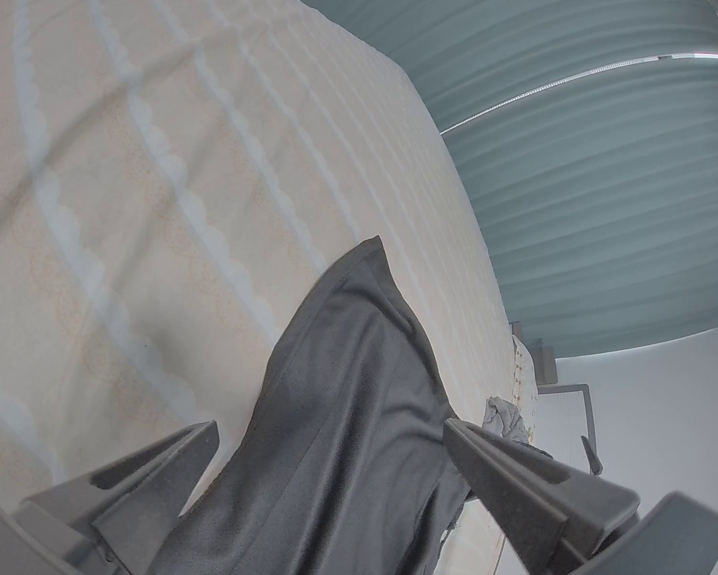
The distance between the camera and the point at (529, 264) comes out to 54.7 inches.
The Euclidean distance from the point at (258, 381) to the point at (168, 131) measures 7.2 inches.
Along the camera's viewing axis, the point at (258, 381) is 5.8 inches out.
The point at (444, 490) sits 12.2 inches from the camera.
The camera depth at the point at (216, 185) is 5.9 inches.
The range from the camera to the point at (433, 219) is 20.2 inches.
